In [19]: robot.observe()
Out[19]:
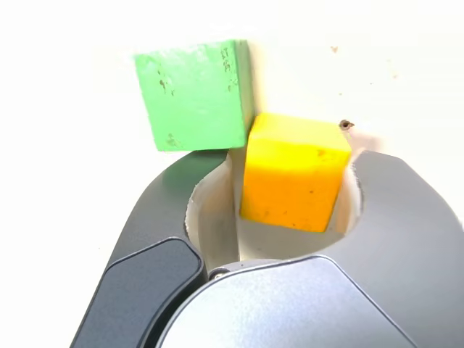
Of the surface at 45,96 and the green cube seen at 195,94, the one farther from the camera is the surface at 45,96.
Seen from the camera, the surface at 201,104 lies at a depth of 10.2 cm.
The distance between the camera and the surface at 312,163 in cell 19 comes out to 10.2 cm.
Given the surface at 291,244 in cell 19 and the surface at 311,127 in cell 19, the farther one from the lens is the surface at 291,244 in cell 19.
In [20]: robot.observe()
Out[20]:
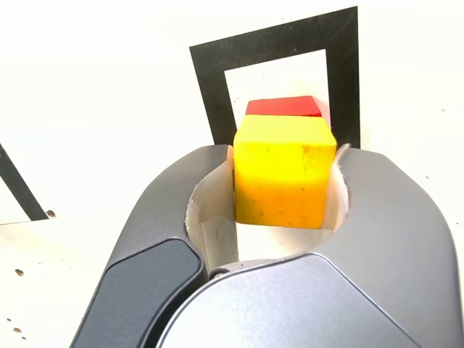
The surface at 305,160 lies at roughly 10.3 cm from the camera.
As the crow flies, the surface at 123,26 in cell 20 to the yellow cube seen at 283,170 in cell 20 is 13.9 cm.
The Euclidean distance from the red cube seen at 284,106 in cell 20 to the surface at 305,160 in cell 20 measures 6.7 cm.
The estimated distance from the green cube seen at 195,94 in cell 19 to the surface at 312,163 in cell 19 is 4.9 cm.
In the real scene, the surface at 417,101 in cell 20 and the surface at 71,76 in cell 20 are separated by 22.3 cm, point to point.
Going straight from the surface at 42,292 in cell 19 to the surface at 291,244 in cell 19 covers 22.1 cm.
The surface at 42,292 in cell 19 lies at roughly 24.4 cm from the camera.
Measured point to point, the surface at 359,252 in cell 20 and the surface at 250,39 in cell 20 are 14.3 cm apart.
